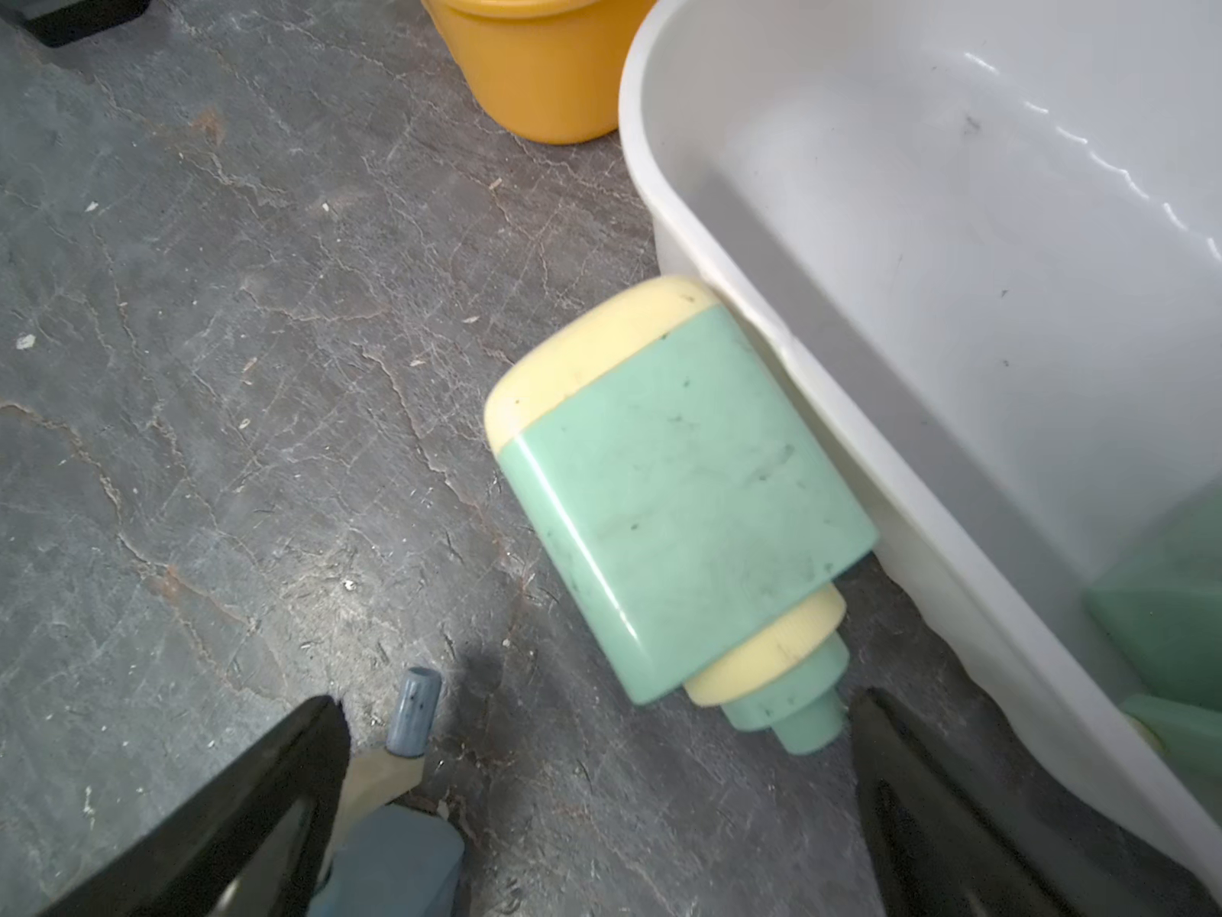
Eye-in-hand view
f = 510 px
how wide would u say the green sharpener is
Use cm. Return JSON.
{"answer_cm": 5.1}
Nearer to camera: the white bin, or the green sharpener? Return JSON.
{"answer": "green sharpener"}
